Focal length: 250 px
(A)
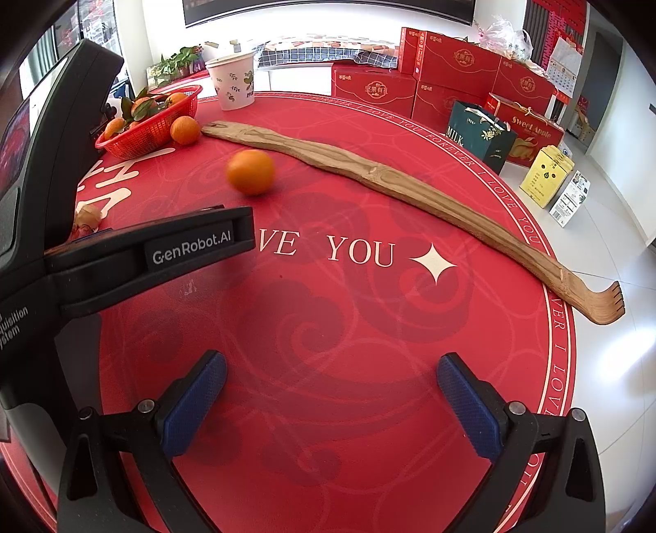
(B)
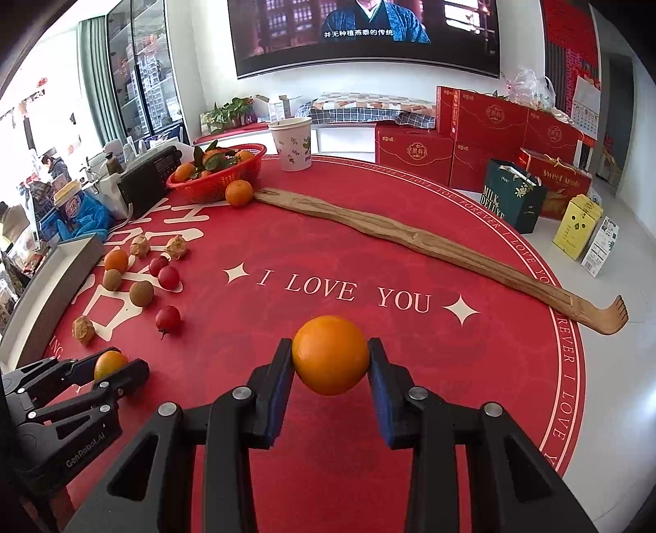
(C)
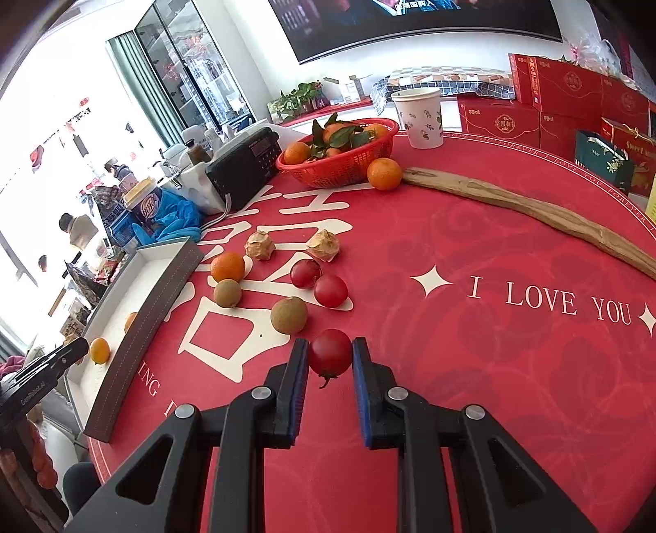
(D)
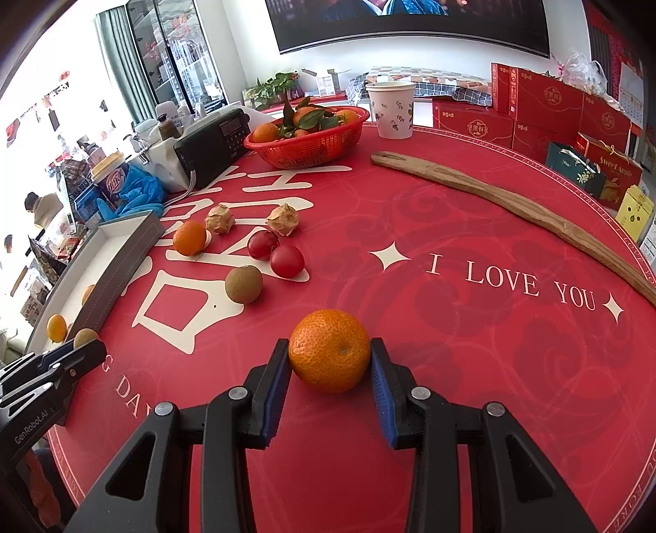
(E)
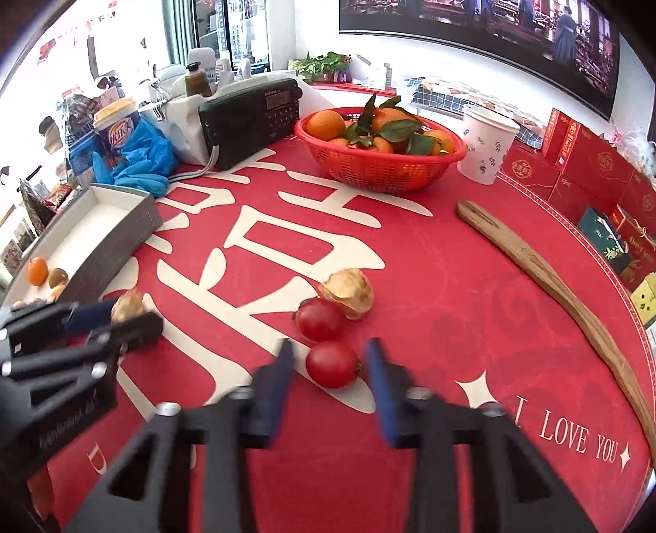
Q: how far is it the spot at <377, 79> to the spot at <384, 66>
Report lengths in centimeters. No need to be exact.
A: 11
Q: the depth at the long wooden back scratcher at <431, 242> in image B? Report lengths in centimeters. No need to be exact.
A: 22
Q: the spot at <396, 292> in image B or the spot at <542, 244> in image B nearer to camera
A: spot at <396, 292> in image B
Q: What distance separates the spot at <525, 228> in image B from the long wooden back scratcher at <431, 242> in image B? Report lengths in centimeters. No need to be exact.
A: 107
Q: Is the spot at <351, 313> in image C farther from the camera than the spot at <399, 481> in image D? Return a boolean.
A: true
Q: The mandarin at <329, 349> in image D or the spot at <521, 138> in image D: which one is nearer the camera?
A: mandarin at <329, 349> in image D
